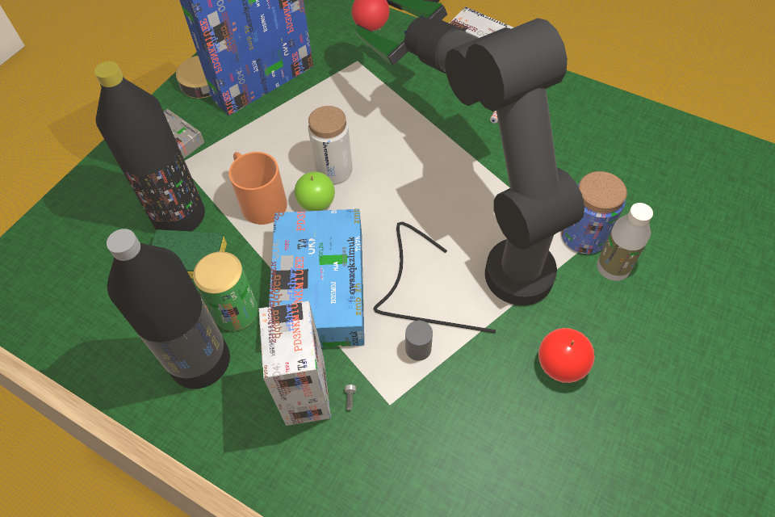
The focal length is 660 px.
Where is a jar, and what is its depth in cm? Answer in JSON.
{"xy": [597, 213], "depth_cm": 94.3}
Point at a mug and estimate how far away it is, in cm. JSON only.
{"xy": [253, 176], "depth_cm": 108.4}
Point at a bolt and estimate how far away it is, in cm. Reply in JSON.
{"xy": [349, 395], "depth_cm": 90.6}
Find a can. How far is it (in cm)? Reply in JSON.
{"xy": [225, 290], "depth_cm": 87.6}
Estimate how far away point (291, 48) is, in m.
1.204
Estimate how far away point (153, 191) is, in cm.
96.8
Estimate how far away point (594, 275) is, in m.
1.011
